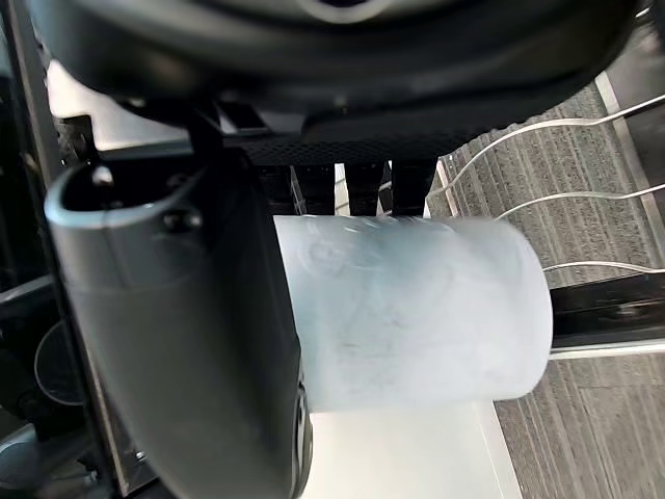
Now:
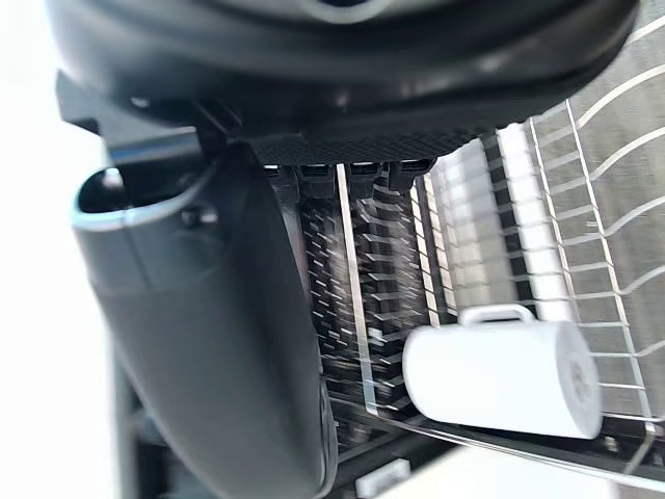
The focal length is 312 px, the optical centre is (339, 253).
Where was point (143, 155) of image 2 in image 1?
moved
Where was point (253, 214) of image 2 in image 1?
on the gripper
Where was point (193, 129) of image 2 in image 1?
on the gripper
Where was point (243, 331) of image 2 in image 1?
on the gripper
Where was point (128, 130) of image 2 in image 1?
moved
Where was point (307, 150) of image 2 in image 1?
on the gripper
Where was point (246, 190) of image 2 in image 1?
on the gripper
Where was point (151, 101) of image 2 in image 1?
on the gripper
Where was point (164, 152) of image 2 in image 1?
moved
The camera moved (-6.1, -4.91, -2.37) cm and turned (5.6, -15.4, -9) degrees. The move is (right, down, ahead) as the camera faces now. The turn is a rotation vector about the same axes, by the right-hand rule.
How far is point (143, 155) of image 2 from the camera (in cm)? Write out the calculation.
Match in image 1: it moved, so can't triangulate
Depth ≈ 4.8 cm
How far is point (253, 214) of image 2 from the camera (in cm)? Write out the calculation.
Match in image 1: it moves with the camera, so can't triangulate
Depth ≈ 5.5 cm
